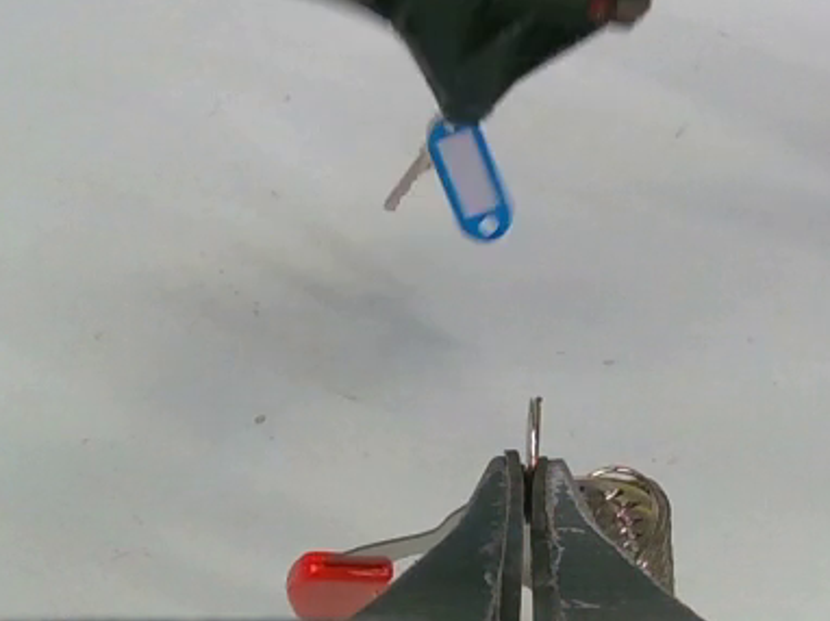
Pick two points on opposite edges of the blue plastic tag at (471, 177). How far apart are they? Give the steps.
Real size ≈ 2.2 cm
Edge pixels: (443, 190), (497, 167)
Apparent size = √((497 − 443)² + (190 − 167)²) = 59 px
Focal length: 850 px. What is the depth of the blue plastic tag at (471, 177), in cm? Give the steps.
Distance from the camera = focal length × real size ÷ apparent size = 850 × 2.2 ÷ 59 = 31.7 cm
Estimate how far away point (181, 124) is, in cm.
44.3
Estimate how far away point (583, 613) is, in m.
0.082
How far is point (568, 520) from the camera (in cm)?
11.2
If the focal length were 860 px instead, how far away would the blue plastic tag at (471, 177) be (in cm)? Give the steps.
Distance from the camera = focal length × real size ÷ apparent size = 860 × 2.2 ÷ 59 = 32.1 cm
